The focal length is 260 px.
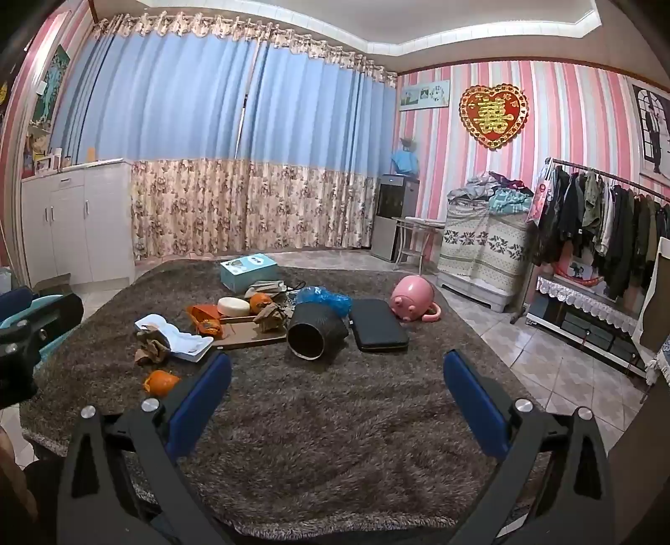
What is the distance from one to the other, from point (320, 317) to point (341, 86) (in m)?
3.105

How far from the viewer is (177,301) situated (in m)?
0.431

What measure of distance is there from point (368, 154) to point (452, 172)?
3.419ft

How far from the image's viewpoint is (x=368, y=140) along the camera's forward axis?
2871mm

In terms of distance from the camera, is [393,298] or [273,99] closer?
[393,298]

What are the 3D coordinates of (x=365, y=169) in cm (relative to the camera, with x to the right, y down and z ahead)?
(36.5, -129.5, 297.4)

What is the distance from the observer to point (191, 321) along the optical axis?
1.256 feet

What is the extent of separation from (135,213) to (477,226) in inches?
118.71

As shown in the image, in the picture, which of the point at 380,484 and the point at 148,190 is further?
the point at 148,190

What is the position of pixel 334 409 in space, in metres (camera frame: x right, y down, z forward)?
(-0.001, 0.146, 0.256)

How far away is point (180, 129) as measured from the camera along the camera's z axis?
1747mm

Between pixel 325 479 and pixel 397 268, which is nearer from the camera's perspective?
pixel 325 479

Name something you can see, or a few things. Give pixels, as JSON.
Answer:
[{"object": "tipped black bin", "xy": [316, 330]}]

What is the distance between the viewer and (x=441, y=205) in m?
2.701

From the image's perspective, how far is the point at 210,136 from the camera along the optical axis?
1942mm

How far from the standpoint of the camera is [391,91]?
281.5 centimetres

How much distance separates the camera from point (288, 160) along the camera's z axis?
8.152 feet

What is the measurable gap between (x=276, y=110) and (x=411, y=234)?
205.3cm
